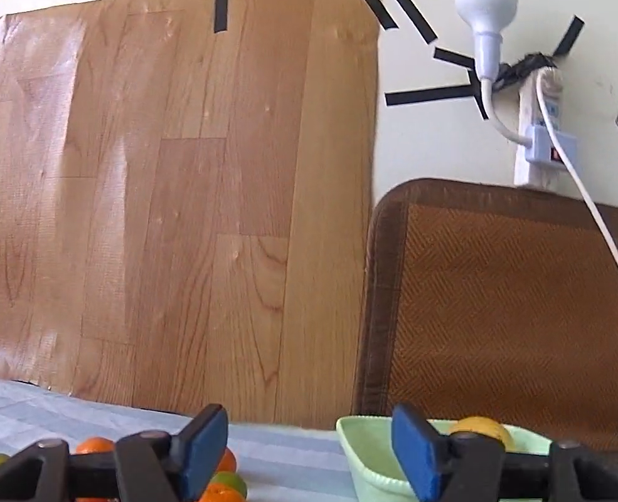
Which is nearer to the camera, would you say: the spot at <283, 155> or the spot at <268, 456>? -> the spot at <268, 456>
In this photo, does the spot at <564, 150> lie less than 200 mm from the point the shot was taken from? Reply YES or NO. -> NO
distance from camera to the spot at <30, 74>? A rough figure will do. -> 592 mm
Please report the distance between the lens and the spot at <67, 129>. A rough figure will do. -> 583 mm
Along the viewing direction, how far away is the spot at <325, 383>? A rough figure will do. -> 523 mm
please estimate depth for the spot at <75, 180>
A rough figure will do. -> 577 mm
